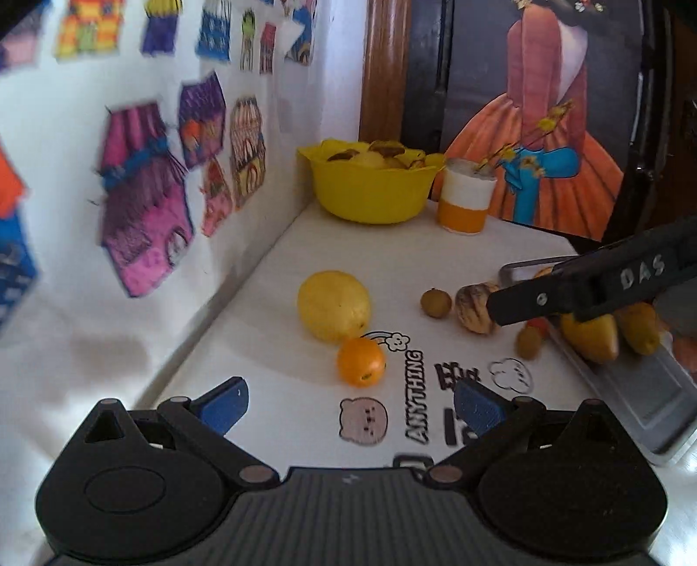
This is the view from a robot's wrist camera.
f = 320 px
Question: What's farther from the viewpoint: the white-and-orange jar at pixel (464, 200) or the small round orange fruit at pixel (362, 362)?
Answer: Farther: the white-and-orange jar

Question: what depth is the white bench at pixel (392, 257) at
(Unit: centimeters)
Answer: Depth: 37.9 centimeters.

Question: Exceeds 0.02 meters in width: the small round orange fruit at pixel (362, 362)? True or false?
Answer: true

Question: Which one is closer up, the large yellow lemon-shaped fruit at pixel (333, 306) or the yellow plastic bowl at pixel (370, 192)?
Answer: Pretty sure it's the large yellow lemon-shaped fruit.

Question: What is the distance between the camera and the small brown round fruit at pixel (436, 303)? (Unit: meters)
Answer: I'd estimate 0.282 meters.

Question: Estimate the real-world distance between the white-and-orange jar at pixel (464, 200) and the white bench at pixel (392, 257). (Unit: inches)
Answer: 5.9 inches

